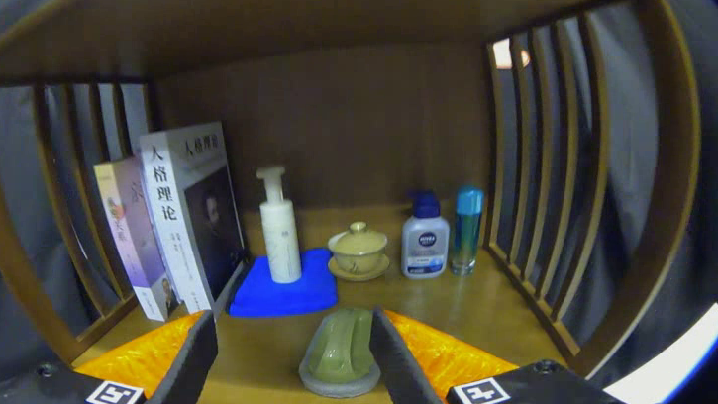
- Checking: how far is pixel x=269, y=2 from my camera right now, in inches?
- 7.8 inches.
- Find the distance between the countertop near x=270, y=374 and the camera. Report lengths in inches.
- 10.8 inches.
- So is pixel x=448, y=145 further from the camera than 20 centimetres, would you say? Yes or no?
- Yes.
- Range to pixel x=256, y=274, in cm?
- 42.6 centimetres.
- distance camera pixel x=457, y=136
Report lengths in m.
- 0.472 metres.
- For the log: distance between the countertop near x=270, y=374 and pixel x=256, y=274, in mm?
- 184 millimetres.
